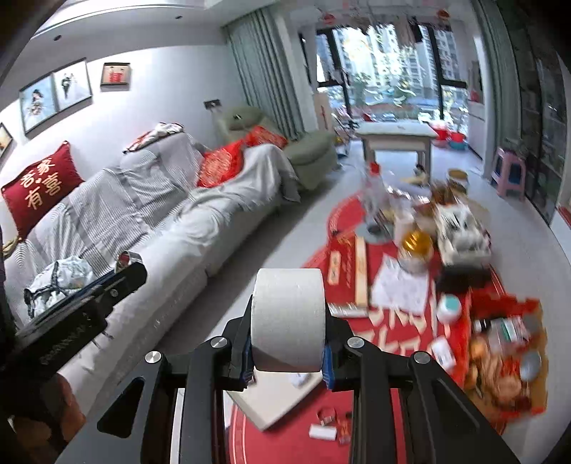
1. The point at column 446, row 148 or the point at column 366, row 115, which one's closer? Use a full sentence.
Between the point at column 366, row 115 and the point at column 446, row 148, the one more in the foreground is the point at column 446, row 148.
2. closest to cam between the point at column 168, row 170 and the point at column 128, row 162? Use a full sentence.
Of the point at column 168, row 170 and the point at column 128, row 162, the lower depth value goes to the point at column 128, row 162.
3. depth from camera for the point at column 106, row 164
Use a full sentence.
From where the picture was taken, the point at column 106, row 164 is about 1.15 m away.
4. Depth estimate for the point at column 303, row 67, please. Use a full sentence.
Judging by eye, the point at column 303, row 67 is 2.11 m from the camera.
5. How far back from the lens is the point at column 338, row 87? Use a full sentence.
The z-distance from the camera to the point at column 338, row 87 is 3.11 m.
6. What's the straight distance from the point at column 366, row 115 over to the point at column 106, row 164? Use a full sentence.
Measured in 3D, the distance from the point at column 366, row 115 to the point at column 106, row 164 is 3.74 m.
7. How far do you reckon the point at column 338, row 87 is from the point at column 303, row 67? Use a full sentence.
The distance separating the point at column 338, row 87 and the point at column 303, row 67 is roughly 1.35 m.
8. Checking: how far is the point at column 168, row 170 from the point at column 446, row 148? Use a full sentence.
The real-world distance between the point at column 168, row 170 and the point at column 446, row 148 is approximately 3.87 m.
